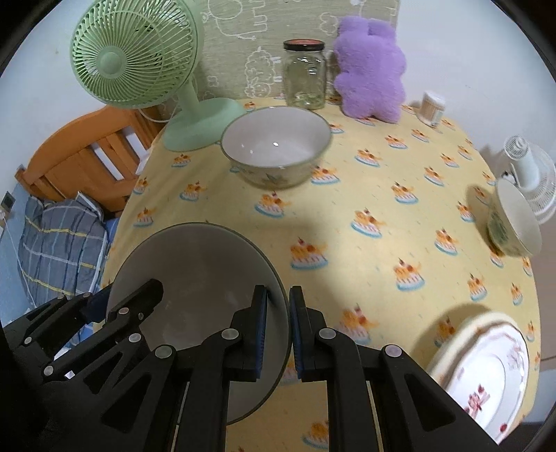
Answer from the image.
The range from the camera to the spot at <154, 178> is 29.9 centimeters.
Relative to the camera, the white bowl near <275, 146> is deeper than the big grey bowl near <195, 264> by 12.5 centimeters.
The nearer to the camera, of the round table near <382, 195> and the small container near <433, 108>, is the round table.
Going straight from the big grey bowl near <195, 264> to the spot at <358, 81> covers 37.4 centimeters.
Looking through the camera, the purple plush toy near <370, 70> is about 25.2 centimeters away.
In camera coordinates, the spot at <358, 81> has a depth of 27.6 centimeters.
